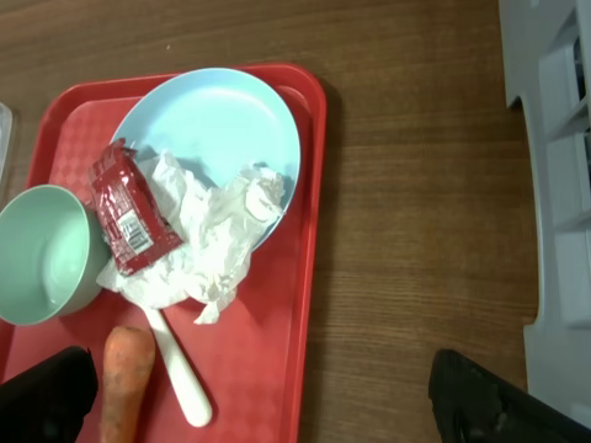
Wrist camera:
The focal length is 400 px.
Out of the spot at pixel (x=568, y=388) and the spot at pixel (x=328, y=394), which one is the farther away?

The spot at pixel (x=328, y=394).

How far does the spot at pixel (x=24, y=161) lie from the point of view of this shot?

Approx. 409 mm.

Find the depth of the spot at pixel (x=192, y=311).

Approx. 318 mm.

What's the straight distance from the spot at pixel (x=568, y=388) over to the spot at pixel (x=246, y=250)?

Approx. 194 mm.

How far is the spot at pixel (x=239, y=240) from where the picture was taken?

Approx. 281 mm.

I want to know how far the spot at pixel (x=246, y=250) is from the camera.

Approx. 280 mm.

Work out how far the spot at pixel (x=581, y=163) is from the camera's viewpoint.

Approx. 217 mm.

